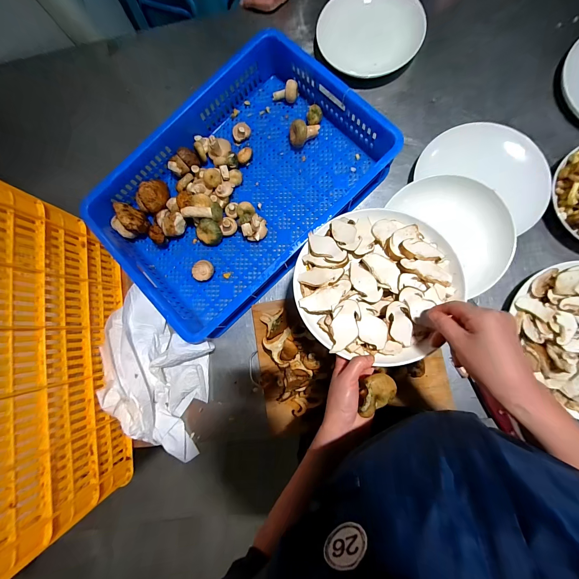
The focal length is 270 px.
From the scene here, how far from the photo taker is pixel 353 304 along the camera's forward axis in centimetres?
38.3

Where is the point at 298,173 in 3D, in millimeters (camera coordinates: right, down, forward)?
(21, -276, 634)

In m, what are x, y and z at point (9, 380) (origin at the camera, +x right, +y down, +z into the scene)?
(-0.416, 0.135, 0.397)

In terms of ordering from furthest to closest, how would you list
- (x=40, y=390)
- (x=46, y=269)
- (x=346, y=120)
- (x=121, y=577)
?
(x=121, y=577) → (x=346, y=120) → (x=46, y=269) → (x=40, y=390)

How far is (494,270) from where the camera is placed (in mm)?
513

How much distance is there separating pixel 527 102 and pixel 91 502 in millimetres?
1272

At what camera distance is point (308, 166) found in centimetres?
63.2

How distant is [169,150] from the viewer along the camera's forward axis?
615 mm

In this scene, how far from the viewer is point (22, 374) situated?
415 mm

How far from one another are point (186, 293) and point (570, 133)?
0.962 metres

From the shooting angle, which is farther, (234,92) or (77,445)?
(234,92)

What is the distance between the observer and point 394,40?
64.6 centimetres

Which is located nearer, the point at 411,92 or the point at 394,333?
the point at 394,333

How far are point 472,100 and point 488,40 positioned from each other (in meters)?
0.167

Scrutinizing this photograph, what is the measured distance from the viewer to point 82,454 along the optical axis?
0.492 m

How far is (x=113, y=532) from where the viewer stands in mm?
1310

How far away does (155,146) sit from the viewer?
591 millimetres

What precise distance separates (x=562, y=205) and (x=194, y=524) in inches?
81.91

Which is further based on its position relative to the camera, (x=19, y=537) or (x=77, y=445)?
(x=77, y=445)

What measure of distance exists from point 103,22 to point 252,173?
714 mm

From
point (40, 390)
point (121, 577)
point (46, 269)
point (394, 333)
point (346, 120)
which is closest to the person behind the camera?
point (394, 333)

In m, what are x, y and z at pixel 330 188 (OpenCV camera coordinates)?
(0.095, -0.235, 0.621)

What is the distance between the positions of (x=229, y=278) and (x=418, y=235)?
15.66 inches
